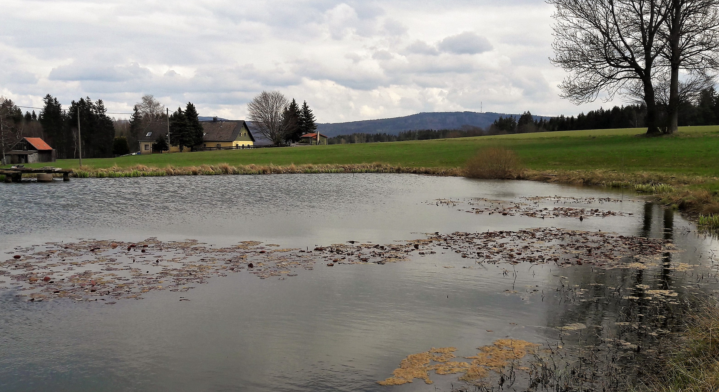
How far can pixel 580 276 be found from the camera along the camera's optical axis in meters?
13.0

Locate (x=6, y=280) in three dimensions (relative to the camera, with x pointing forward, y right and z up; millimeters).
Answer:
(12846, -7987, -1910)

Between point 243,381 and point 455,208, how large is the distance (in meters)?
19.9

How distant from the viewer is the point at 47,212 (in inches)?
980

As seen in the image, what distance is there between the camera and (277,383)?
7.64 metres

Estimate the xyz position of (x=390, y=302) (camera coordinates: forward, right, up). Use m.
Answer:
(11.15, 0.62, -2.11)

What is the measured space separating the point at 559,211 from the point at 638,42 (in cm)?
3205

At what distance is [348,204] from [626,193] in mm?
16541

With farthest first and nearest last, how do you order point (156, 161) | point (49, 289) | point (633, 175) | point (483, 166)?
1. point (156, 161)
2. point (483, 166)
3. point (633, 175)
4. point (49, 289)

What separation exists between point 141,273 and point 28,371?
5.59 meters

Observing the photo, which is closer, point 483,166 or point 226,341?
point 226,341

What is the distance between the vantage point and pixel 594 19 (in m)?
49.4

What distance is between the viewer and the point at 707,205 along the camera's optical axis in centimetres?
2343

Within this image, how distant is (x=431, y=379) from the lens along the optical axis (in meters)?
7.64

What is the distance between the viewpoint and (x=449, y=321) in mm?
9984

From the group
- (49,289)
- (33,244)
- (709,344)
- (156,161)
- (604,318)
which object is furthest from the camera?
(156,161)

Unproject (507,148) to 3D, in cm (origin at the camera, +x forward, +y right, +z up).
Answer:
(5723, 1513, 481)

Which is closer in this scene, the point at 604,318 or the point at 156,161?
the point at 604,318

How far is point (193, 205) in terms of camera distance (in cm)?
2785

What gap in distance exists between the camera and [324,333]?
948cm

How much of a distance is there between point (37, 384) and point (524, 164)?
1786 inches

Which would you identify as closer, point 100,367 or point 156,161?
point 100,367

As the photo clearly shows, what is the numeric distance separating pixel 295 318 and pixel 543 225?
13467 mm
